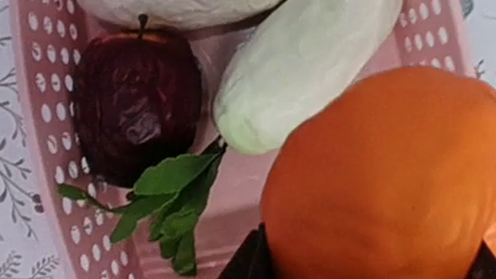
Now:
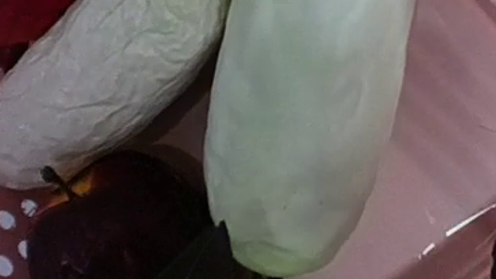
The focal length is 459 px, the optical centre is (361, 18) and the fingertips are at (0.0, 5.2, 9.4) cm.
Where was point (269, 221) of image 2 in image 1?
[257, 109]
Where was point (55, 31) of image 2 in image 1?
out of view
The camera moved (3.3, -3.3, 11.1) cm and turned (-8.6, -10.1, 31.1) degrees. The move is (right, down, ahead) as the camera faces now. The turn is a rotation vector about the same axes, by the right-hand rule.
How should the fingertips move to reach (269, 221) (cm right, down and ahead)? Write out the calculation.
Match in image 1: (257, 109)
Lens distortion: large, but it has little effect on this depth
Without the rotation = (257, 109) rotated by (8.6, 10.1, -31.1) degrees = (379, 59)
Shift in y = 59 - 221 = -162 px
Pixels from centre = 59 - 18 = 41 px
Depth = (focal length × move down - pixels from centre × move ahead) / shift = (459 × (-3.3) - 41 × 11.1) / (-162) = (-1514.7 - 455.1) / (-162) = -1969.8 / (-162) = 12.2 cm
Right of the camera ≈ -2.6 cm
Down from the camera ≈ 5.8 cm
From the fingertips = (right, down, depth) - fingertips = (-2.6, 5.8, 12.2) - (0.0, 5.2, 9.4) = (-2.6, 0.6, 2.8) cm
Would the fingertips close on that exact spot? no
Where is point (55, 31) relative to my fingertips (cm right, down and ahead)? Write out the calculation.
Match in image 1: out of view, so can't triangulate
Depth by eye ≈ 12.4 cm
Right of the camera ≈ -9.7 cm
Down from the camera ≈ 0.4 cm
From the fingertips = (right, down, depth) - fingertips = (-9.7, 0.4, 12.4) - (0.0, 5.2, 9.4) = (-9.7, -4.8, 3.0) cm
Would the fingertips close on that exact spot? no
